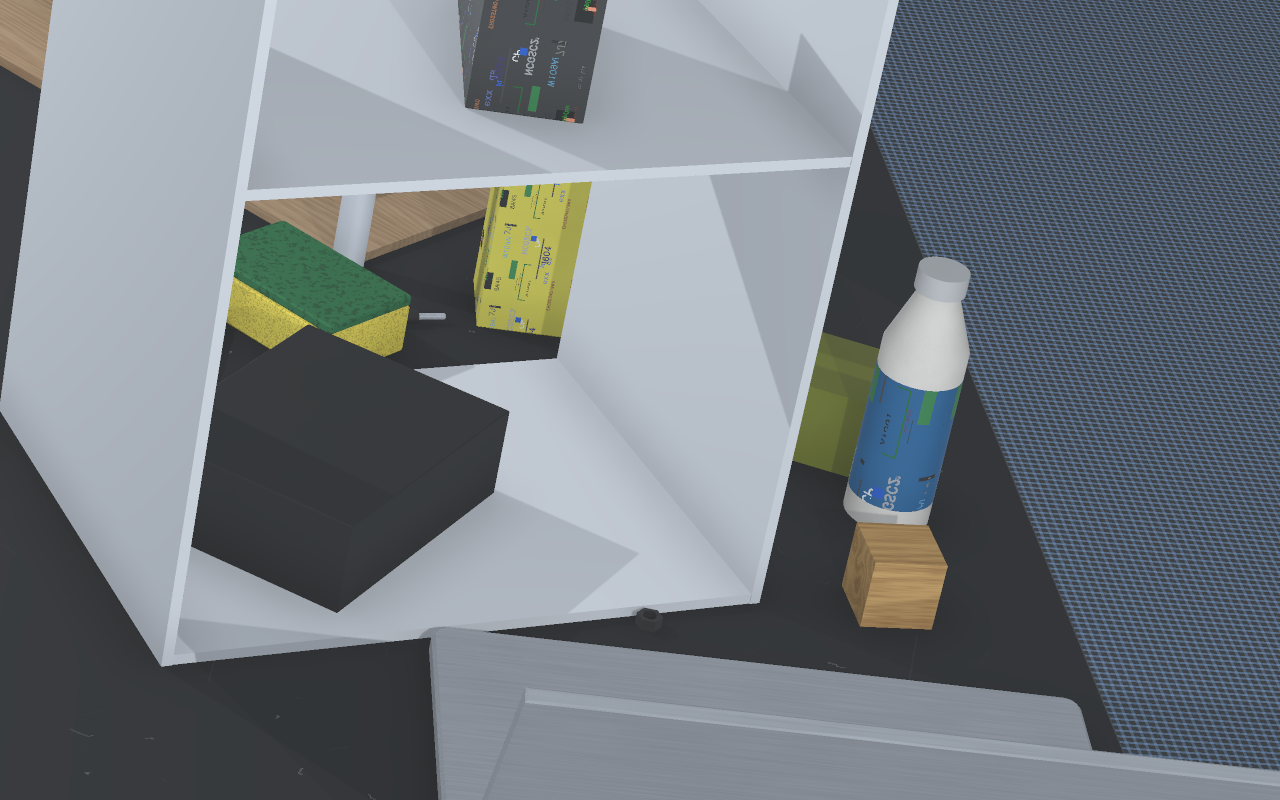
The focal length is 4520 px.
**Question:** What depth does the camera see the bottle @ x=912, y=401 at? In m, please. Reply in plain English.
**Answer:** Looks like 2.57 meters.

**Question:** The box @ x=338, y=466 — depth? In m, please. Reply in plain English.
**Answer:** Close to 2.45 meters.

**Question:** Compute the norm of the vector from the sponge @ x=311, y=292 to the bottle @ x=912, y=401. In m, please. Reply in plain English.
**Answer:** Approximately 0.36 meters.

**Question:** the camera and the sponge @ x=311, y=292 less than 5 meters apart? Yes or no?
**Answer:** yes

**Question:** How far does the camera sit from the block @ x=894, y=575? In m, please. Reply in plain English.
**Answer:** Around 2.51 meters.

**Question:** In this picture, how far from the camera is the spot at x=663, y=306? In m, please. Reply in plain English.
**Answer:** 2.58 meters from the camera.

